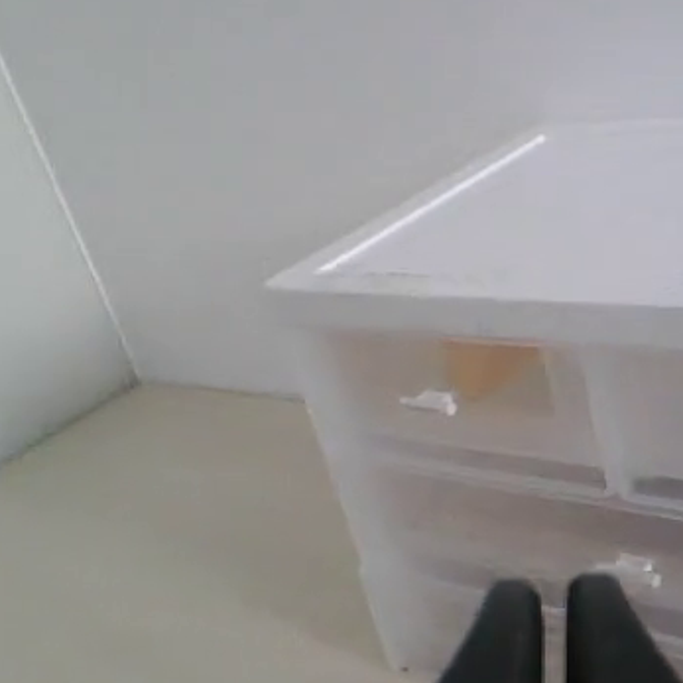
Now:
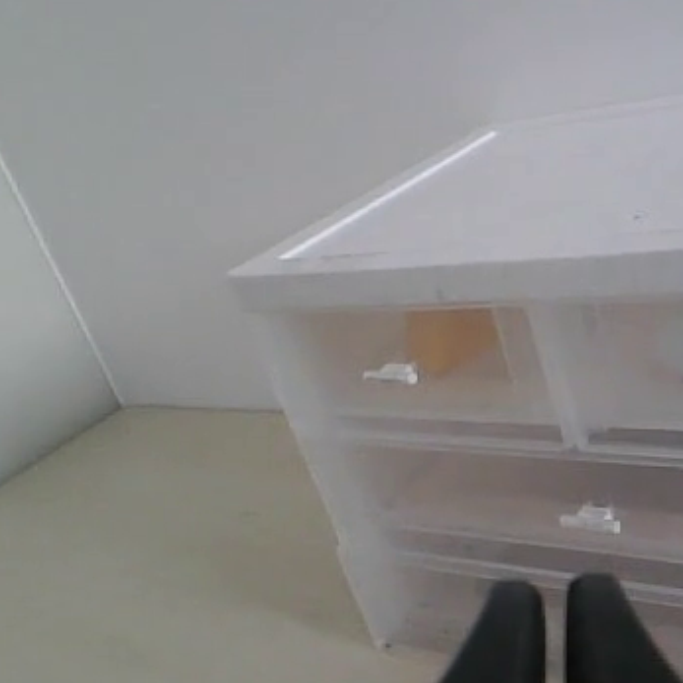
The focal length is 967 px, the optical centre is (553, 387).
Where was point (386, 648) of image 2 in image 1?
[403, 671]
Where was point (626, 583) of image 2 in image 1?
[660, 634]
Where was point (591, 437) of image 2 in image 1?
[636, 486]
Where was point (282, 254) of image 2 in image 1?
[320, 267]
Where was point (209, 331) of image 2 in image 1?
[233, 315]
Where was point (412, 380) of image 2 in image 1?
[450, 411]
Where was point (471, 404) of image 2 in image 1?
[509, 438]
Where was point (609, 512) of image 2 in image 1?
[649, 564]
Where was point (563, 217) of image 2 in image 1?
[620, 252]
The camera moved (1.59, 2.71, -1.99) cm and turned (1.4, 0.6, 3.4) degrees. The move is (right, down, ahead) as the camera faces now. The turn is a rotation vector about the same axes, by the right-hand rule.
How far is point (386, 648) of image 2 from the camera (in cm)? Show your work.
Match in image 1: (403, 671)
Lens distortion: small
With the camera's turn undone = (403, 671) rotated by (-1.4, -0.6, -3.4) degrees = (409, 706)
Shift in y = 706 - 648 = 58 px
Pixels from centre = 706 - 387 = 319 px
Depth = (focal length * move down - pixels from centre * move ahead) / shift = (967 * 2.71 - 319 * (-1.99)) / 58 = (2620.57 - (-634.81)) / 58 = 3255.38 / 58 = 56.1 cm
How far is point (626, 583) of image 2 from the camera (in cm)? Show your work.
Match in image 1: (660, 634)
Lens distortion: small
With the camera's turn undone = (660, 634) rotated by (-1.4, -0.6, -3.4) degrees = (666, 652)
Shift in y = 652 - 583 = 69 px
Pixels from centre = 652 - 387 = 265 px
Depth = (focal length * move down - pixels from centre * move ahead) / shift = (967 * 2.71 - 265 * (-1.99)) / 69 = (2620.57 - (-527.35)) / 69 = 3147.92 / 69 = 45.6 cm
